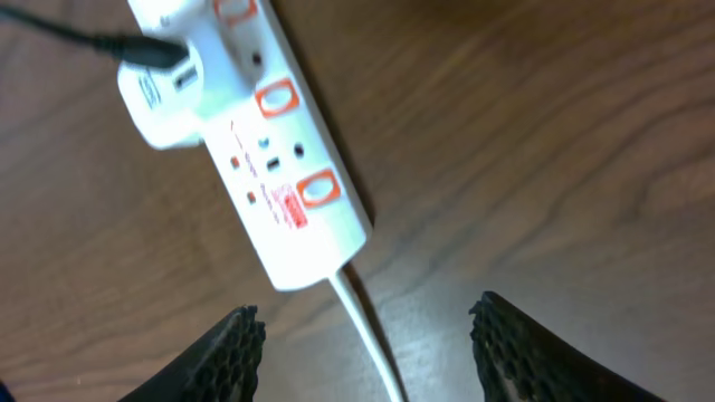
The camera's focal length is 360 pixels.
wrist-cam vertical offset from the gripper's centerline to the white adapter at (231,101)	up: 4.1 cm
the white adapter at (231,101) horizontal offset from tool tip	left: 6.1 cm
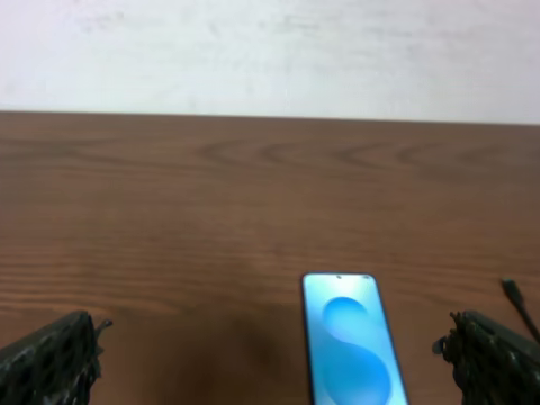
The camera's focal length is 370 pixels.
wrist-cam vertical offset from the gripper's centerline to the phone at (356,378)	down: 18.4 cm
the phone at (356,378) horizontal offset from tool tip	right: 6.9 cm
